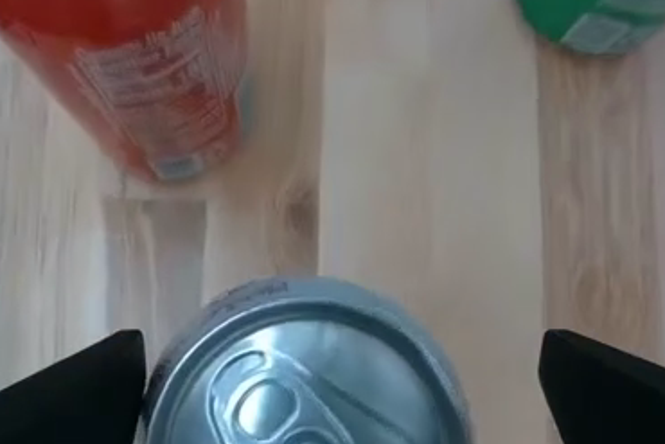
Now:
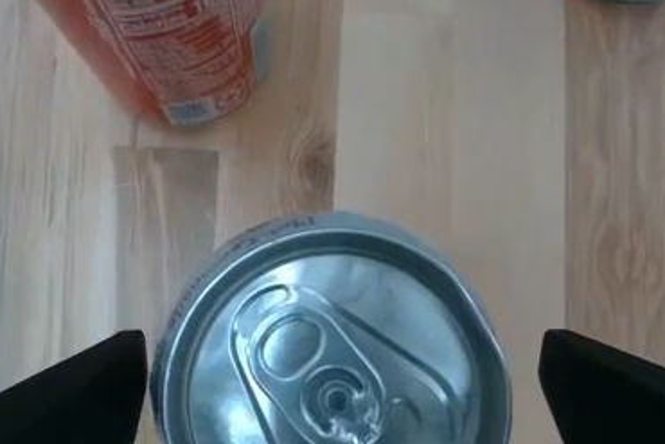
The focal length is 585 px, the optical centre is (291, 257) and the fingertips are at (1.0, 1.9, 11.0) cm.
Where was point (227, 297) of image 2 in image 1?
[207, 360]
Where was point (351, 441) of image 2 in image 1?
out of view
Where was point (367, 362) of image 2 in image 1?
[340, 425]
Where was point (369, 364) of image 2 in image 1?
[342, 427]
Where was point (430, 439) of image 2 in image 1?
out of view
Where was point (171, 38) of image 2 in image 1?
[158, 105]
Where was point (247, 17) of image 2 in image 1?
[230, 80]
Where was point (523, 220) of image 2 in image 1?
[503, 265]
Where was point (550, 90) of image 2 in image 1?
[525, 140]
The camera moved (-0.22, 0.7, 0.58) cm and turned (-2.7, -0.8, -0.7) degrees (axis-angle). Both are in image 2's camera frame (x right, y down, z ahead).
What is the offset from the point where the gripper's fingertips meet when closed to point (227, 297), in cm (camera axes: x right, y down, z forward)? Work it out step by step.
Match in image 1: (207, 360)
Lens distortion: small
Corrected for the turn = (207, 360) rotated by (2.7, 0.8, 0.7) degrees = (215, 331)
Parallax in y = 331 - 297 = 34 px
Pixels from centre = 331 - 257 = 74 px
Depth = (focal length * move down - pixels from centre * move ahead) / parallax = (585 * 0.7 - 74 * 0.58) / 34 = (409.5 - 42.92) / 34 = 366.58 / 34 = 10.8 cm
Right of the camera = (x - centre x) * depth / focal length = (227 - 291) * 10.8 / 585 = -1.2 cm
Down from the camera = (y - centre y) * depth / focal length = (297 - 257) * 10.8 / 585 = 0.7 cm
Offset = (right, down, depth) - fingertips = (-1.2, 0.7, 10.8) - (1.0, 1.9, 11.0) = (-2.2, -1.2, -0.2) cm
Between the fingers? maybe
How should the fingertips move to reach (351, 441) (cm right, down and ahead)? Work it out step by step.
Match in image 1: out of view, so can't triangulate
Depth by eye ~ 9.8 cm
Right of the camera = (x - centre x) * depth / focal length = (351 - 291) * 9.8 / 585 = 1.0 cm
Down from the camera = (y - centre y) * depth / focal length = (441 - 257) * 9.8 / 585 = 3.1 cm
Offset = (right, down, depth) - fingertips = (1.0, 3.1, 9.8) - (1.0, 1.9, 11.0) = (0.0, 1.2, -1.2) cm
Between the fingers? yes
